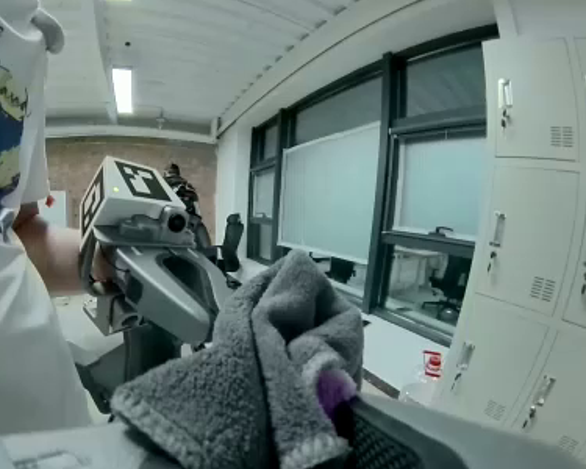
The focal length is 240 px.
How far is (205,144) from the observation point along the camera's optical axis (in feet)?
14.636

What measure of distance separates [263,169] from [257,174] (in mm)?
267

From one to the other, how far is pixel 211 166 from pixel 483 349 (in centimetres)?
482.8

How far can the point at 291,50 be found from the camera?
236.0 centimetres

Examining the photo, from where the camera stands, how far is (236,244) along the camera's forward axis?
3.298m

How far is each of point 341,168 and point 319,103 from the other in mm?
1021

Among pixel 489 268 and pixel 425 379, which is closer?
pixel 489 268

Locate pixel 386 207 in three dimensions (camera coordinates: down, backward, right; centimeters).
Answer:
(-22.2, -173.5, 71.6)

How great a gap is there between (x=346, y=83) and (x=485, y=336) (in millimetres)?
2526

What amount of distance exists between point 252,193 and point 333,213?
1.953 meters

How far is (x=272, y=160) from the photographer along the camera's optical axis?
3.276 m

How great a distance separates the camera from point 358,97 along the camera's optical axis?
2159 mm

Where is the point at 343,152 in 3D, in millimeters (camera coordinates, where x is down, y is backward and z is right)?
(-810, -2247, 479)

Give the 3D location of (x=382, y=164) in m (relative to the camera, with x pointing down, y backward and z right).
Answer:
(-0.549, -1.733, 0.677)

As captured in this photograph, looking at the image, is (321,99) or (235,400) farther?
(321,99)

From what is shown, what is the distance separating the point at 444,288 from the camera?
1485mm

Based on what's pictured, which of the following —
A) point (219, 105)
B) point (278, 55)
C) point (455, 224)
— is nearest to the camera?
point (455, 224)

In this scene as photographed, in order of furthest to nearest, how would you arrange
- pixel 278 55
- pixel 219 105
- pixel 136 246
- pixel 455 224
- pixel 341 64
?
pixel 219 105, pixel 278 55, pixel 341 64, pixel 455 224, pixel 136 246

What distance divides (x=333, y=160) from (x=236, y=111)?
223.3cm

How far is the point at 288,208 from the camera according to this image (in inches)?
118.59

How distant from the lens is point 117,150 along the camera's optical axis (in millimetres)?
3745

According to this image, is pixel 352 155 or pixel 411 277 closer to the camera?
pixel 411 277

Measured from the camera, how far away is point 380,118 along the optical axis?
5.780ft
